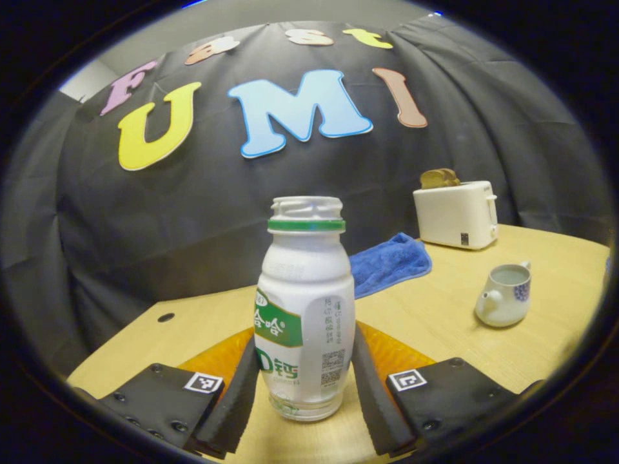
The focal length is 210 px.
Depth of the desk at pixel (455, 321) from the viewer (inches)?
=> 7.9 in.
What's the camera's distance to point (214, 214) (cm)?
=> 46.7 cm.
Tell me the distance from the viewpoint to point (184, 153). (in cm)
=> 42.7 cm.
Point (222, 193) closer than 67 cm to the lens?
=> Yes.
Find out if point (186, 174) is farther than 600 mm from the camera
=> No.
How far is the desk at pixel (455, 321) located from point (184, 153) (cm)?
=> 68.6 cm.
